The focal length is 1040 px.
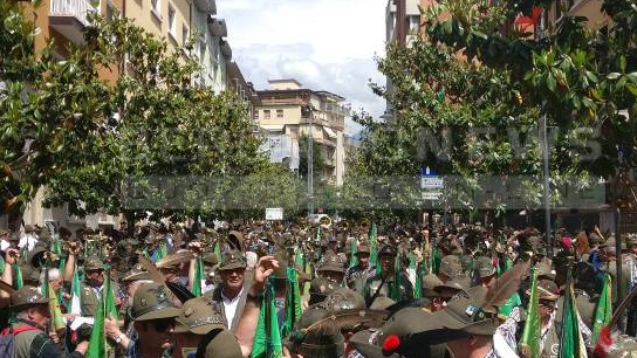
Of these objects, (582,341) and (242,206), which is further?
(242,206)

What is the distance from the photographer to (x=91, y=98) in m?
13.4

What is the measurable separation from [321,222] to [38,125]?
933 inches

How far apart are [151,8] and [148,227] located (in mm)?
16683

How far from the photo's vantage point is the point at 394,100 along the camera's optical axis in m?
32.6

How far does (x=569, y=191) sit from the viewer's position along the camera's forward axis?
1163 inches

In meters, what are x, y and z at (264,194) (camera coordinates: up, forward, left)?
(-0.65, 42.65, 2.23)

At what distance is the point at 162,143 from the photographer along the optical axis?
2591 centimetres

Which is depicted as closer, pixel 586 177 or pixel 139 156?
pixel 586 177

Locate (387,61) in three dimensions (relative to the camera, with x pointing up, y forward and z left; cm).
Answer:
(374, 3284, -218)

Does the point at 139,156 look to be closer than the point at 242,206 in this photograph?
Yes

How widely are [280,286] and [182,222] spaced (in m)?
25.6

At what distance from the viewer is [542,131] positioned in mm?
21556

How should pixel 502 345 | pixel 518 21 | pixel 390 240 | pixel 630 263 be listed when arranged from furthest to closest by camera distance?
pixel 390 240 > pixel 630 263 > pixel 518 21 > pixel 502 345

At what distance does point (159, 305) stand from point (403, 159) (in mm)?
27052

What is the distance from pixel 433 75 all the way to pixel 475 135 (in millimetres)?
3968

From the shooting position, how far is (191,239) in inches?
840

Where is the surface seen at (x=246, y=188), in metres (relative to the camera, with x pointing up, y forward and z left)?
(-0.34, 35.71, 2.47)

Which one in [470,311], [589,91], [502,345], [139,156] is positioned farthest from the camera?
[139,156]

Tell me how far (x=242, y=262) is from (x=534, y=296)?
7.35ft

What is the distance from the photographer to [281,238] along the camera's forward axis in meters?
21.6

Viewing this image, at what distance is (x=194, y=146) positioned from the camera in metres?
28.2

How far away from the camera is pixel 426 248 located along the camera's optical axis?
22343 millimetres
